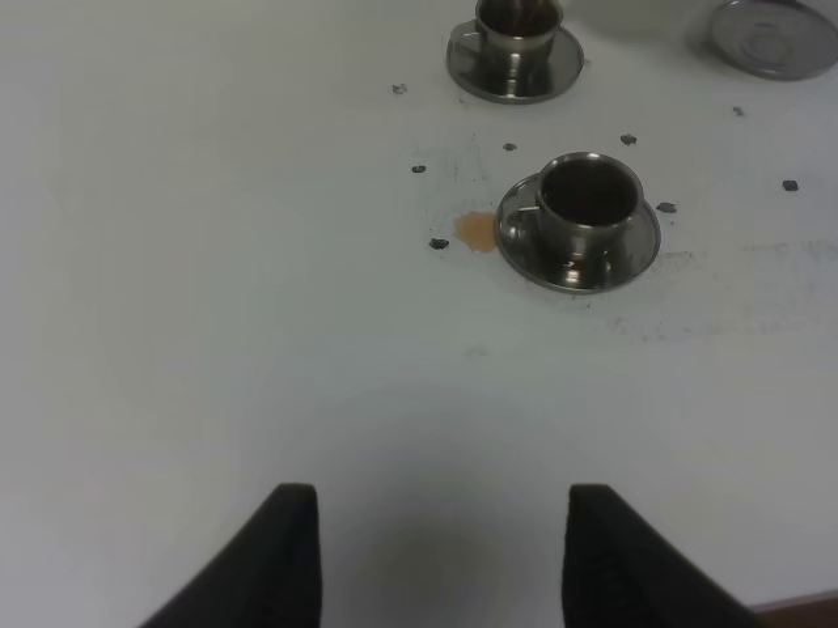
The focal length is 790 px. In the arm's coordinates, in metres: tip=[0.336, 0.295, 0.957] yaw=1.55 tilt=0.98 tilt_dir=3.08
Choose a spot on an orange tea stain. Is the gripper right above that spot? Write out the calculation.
Orange tea stain: at (477, 232)
Going straight down, the gripper lands: below the picture
Gap right in the picture ≈ 0.043 m
Gap up in the picture ≈ 0.251 m
Picture right, in the arm's axes = (cos(yaw), sin(yaw)) = (cos(1.55), sin(1.55)) = (0.021, 1.000)
Picture up, in the arm's axes = (-sin(yaw), cos(yaw)) = (-1.000, 0.021)
Move = gap right · picture right + gap up · picture up = 0.043 · (0.021, 1.000) + 0.251 · (-1.000, 0.021) = (-0.250, 0.048) m
Goal = tip + move = (0.336, 0.295) + (-0.250, 0.048) = (0.086, 0.343) m
Length of the move = √((-0.250)² + 0.048²) = 0.255 m
Lined up (within 0.02 m)? 0.255 ≥ 0.02, so no
